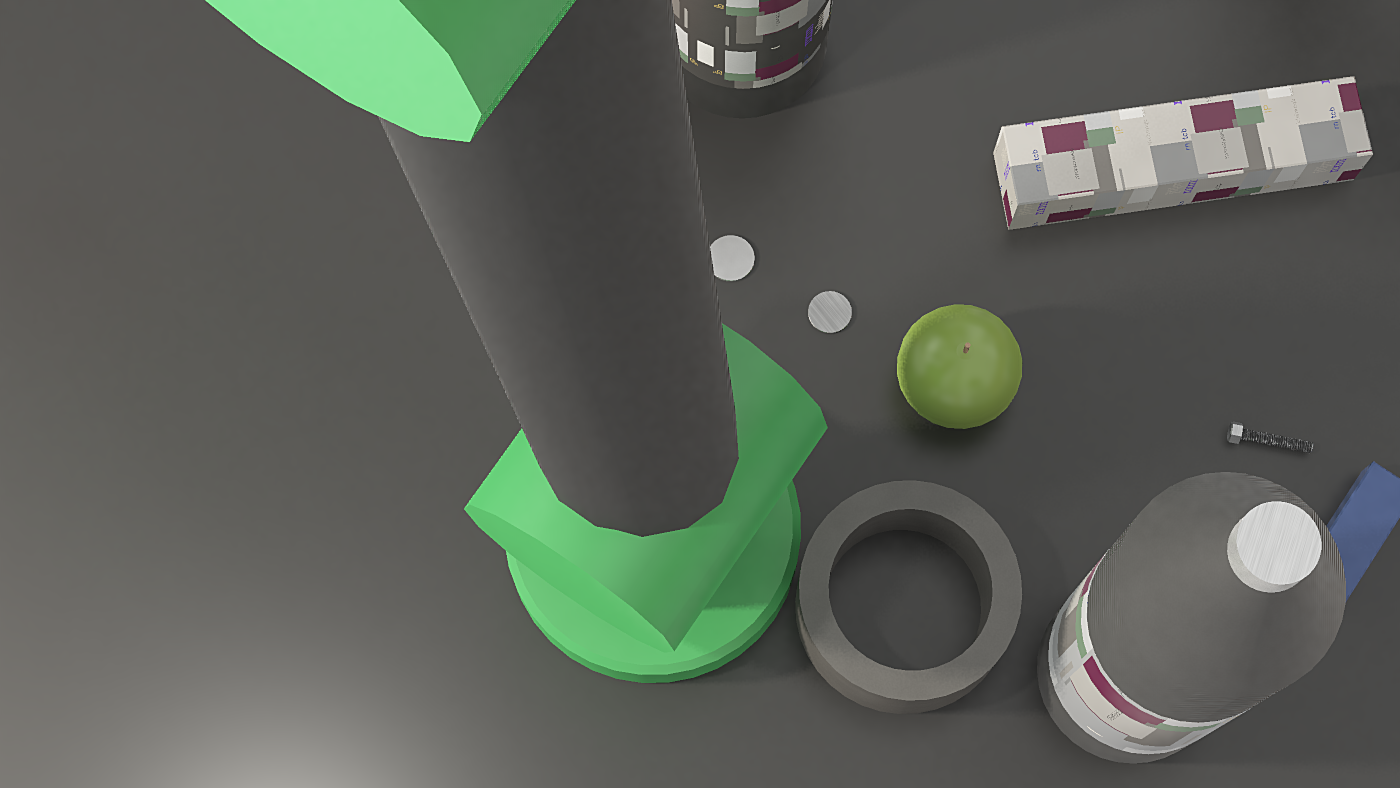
**Is the block at (1365, 520) more than 2000 millimetres from where the picture was taken?**
No

**Looking at this photo, what's the depth of the bolt at (1266, 438)? [millimetres] Just the number.**
1173

**dist the bolt at (1266, 438) to the bottle at (1192, 618)? [millimetres] Just the number.**
301

**How far do you reckon the block at (1365, 520) is from the coin at (732, 258)? [millimetres] Just the number.**
332

**How far back from the lens is the spot at (446, 609)? [millimetres] Just the number.**
1158

**How far back from the lens is the coin at (732, 258)? [millimetres] Just the number.**
1202

**Work out how far the spot at (841, 787) is from the camera's viewpoint. [millimetres] Just the number.**
1136

